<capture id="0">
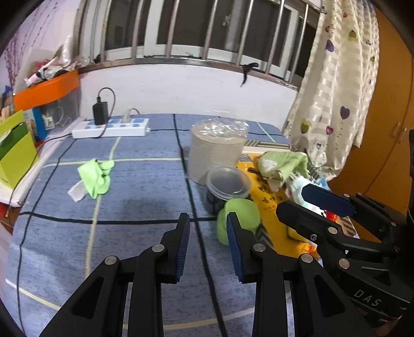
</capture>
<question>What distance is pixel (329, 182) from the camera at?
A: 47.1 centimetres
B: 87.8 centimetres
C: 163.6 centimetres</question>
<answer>B</answer>
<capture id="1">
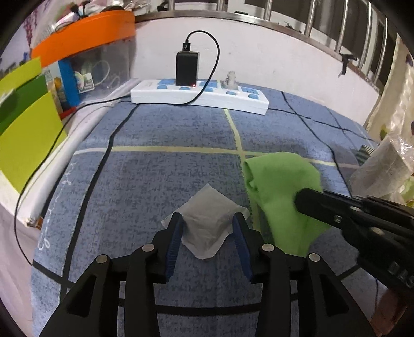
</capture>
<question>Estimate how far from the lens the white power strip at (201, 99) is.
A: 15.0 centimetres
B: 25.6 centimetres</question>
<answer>B</answer>
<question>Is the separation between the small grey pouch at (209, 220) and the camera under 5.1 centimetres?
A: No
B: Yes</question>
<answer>A</answer>
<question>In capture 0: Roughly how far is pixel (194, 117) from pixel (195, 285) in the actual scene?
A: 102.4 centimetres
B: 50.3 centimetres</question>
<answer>B</answer>
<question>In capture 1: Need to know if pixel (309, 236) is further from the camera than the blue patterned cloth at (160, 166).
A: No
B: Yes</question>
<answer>A</answer>
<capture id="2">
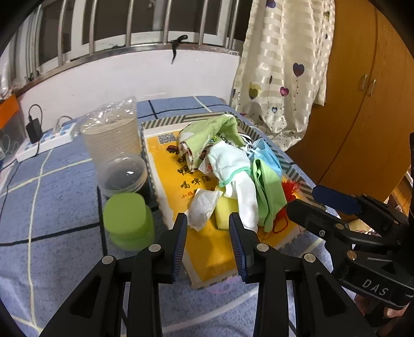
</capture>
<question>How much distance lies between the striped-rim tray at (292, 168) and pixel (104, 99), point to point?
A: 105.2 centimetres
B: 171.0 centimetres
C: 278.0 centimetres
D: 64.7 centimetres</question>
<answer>D</answer>
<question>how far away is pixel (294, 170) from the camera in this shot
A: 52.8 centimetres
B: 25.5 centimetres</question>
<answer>B</answer>
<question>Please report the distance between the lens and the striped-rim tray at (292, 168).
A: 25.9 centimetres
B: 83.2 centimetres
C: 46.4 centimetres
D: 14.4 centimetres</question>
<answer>A</answer>
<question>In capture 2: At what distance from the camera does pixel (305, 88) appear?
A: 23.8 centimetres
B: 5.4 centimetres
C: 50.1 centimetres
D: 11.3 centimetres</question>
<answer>C</answer>
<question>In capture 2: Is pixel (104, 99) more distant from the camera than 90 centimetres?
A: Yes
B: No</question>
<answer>B</answer>
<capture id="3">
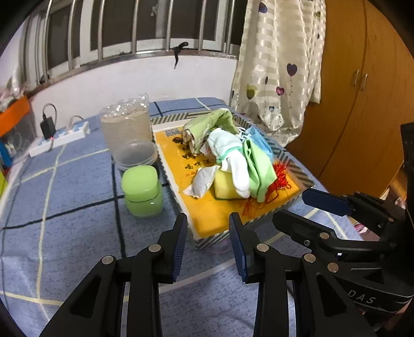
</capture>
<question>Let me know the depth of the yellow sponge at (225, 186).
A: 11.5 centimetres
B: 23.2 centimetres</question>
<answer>B</answer>
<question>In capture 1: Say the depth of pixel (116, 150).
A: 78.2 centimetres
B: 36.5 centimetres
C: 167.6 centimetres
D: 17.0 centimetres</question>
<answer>D</answer>
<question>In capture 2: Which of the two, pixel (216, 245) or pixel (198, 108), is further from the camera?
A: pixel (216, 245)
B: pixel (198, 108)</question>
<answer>B</answer>
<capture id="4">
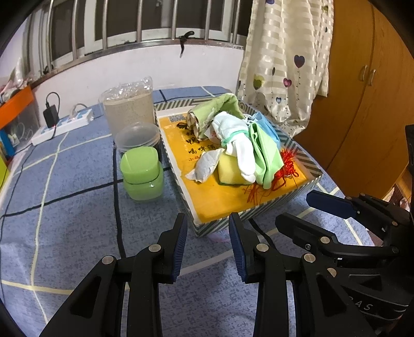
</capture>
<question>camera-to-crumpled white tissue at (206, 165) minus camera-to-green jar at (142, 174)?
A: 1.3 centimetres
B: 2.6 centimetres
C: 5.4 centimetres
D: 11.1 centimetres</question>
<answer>C</answer>
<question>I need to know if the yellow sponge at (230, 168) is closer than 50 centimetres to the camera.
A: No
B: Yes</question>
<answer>B</answer>
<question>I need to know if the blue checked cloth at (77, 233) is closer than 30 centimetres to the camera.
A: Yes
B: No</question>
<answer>A</answer>
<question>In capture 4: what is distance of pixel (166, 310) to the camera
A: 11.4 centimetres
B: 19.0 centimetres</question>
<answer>A</answer>
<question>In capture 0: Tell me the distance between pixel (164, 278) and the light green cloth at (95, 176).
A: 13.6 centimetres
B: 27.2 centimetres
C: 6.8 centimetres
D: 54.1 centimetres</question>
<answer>B</answer>
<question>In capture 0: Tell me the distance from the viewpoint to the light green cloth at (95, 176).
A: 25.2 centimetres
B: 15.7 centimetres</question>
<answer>A</answer>
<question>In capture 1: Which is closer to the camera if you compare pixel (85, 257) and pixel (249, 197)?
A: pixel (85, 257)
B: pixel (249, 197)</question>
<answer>A</answer>
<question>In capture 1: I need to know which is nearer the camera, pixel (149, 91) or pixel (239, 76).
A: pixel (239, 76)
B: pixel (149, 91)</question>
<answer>B</answer>
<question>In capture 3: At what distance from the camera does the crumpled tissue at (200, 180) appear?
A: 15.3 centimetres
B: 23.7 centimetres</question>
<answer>B</answer>
